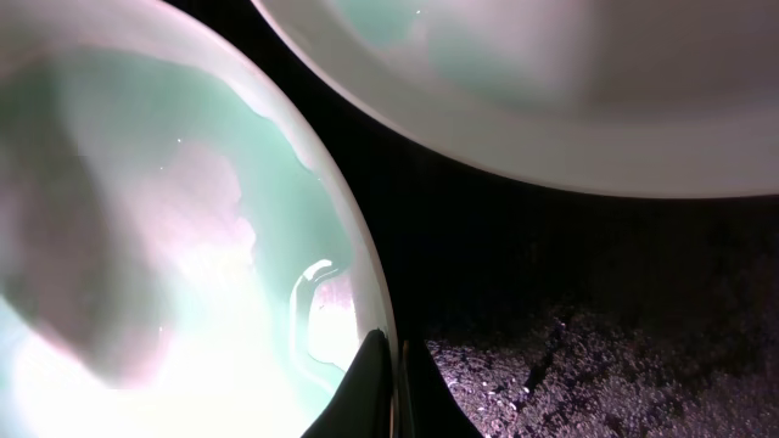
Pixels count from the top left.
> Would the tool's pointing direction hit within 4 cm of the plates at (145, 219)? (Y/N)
N
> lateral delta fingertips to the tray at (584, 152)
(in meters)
0.043 m right
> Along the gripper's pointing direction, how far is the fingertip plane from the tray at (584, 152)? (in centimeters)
Roughly 1.1 cm
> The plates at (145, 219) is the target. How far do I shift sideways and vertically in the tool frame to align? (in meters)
0.069 m left / 0.024 m up
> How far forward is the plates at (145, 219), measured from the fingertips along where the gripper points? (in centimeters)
Roughly 3.0 cm
